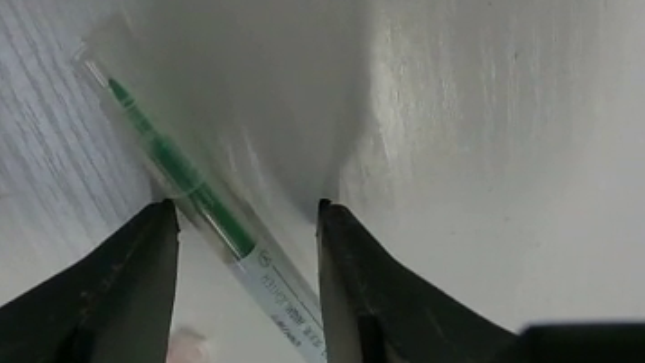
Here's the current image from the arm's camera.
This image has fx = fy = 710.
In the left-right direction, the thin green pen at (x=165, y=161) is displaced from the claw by 15 millimeters to the left.
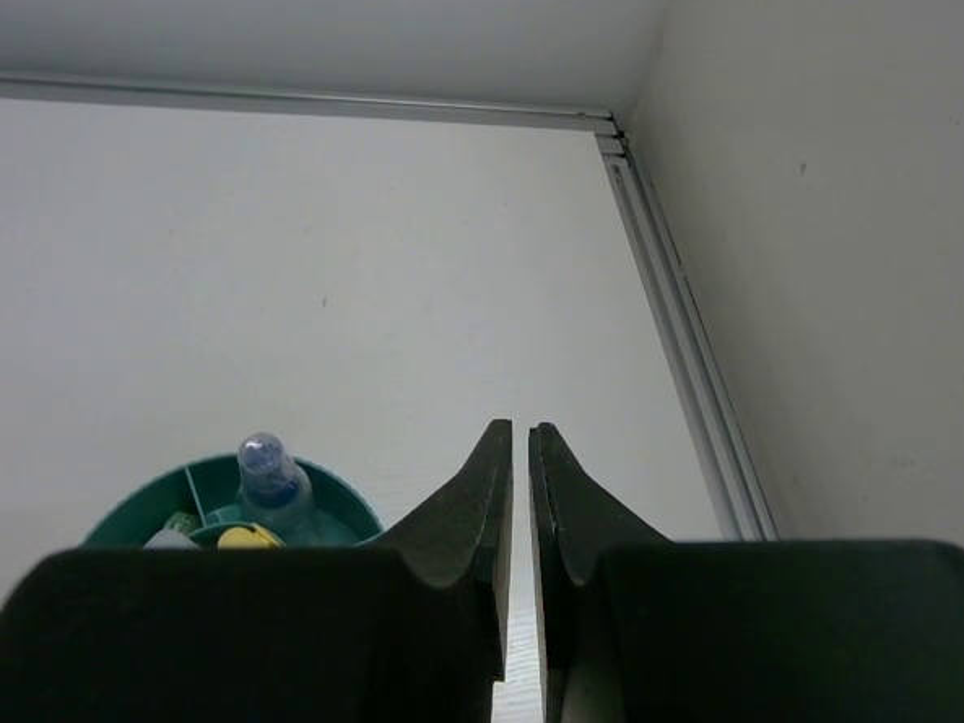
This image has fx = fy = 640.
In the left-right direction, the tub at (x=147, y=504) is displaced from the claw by 187 millimeters to the left.
